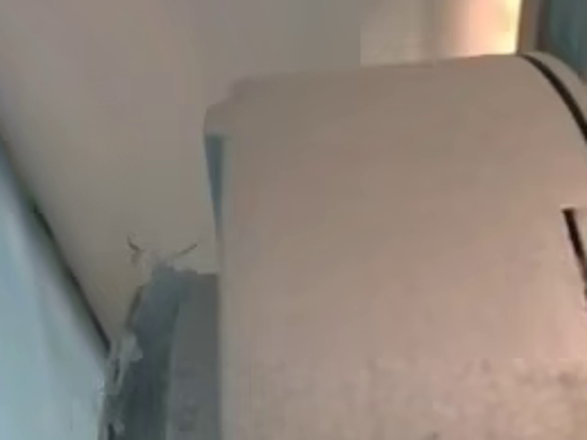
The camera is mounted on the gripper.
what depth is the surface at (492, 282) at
Approximately 6.6 cm.
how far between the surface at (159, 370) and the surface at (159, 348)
Estimated: 0.2 cm.
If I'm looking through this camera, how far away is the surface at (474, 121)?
I'd estimate 7.6 cm.
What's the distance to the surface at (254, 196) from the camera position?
It's roughly 7.1 cm from the lens.
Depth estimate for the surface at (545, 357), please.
The depth is 6.3 cm.
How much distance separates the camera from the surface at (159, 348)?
It's roughly 7.2 cm from the lens.
